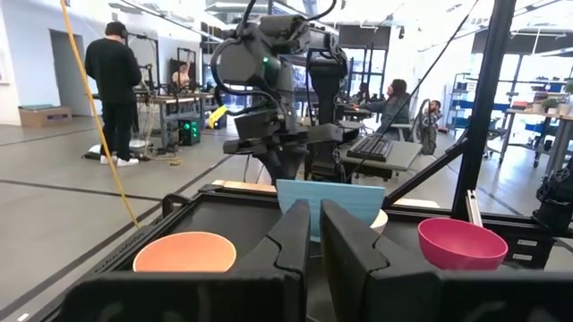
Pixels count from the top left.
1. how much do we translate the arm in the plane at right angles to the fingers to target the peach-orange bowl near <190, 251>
179 millimeters to the left, 254 millimeters down.
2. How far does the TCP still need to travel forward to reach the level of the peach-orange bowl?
314 millimeters.
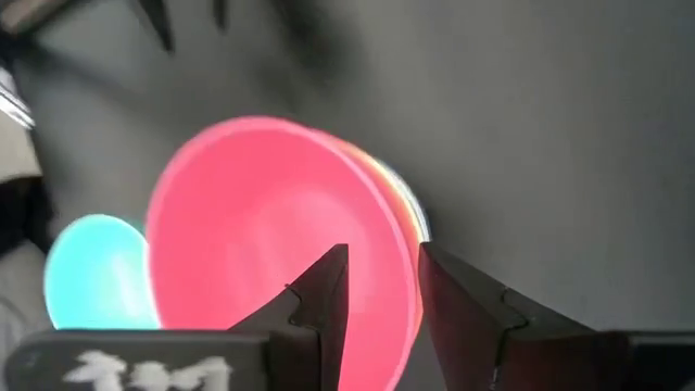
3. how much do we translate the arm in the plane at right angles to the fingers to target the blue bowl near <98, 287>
304 millimeters to the left, 183 millimeters down.
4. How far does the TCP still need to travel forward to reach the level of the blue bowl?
247 millimeters.
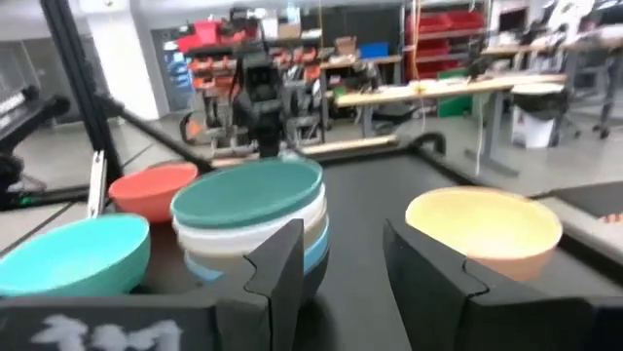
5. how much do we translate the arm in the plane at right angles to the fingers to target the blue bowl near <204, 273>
103 millimeters to the left, 111 millimeters down.
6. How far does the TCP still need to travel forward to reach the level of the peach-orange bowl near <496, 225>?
250 millimeters.
